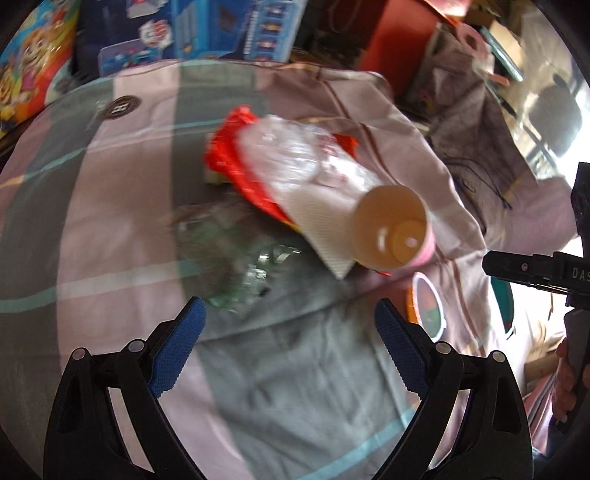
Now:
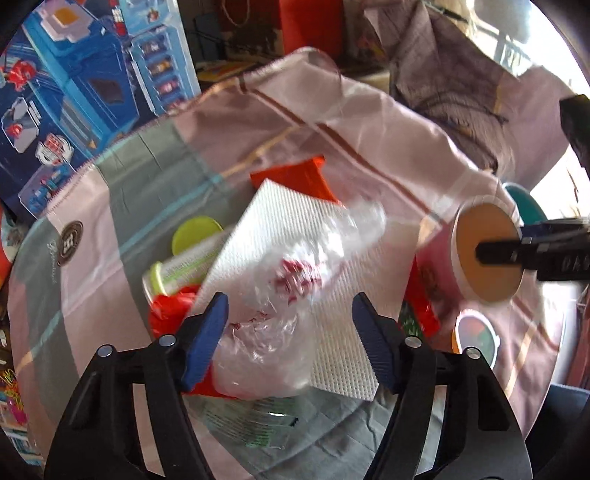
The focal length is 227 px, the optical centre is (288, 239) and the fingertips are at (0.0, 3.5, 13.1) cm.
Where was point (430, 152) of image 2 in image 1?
[433, 179]
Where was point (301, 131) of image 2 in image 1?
[347, 122]
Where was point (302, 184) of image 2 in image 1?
[338, 144]
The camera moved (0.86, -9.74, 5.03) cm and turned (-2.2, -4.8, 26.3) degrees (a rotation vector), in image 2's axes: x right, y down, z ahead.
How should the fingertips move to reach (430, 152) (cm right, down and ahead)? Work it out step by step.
Same point in image 1: (433, 179)
Lens distortion: too large to triangulate
Depth by eye ≈ 23.1 cm
Right of the camera ≈ 18.1 cm
Down from the camera ≈ -11.1 cm
Offset = (right, down, depth) - fingertips = (18.1, -11.1, 23.1) - (0.0, 3.5, 13.1) = (18.1, -14.6, 10.0) cm
Between the fingers? no
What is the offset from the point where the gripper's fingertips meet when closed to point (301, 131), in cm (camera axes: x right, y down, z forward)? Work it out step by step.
Same point in image 1: (347, 122)
Lens distortion: too large to triangulate
Depth by eye ≈ 26.8 cm
Right of the camera ≈ 1.7 cm
Down from the camera ≈ -14.0 cm
Offset = (right, down, depth) - fingertips = (1.7, -14.0, 26.8) - (0.0, 3.5, 13.1) = (1.7, -17.5, 13.7) cm
Between the fingers? no
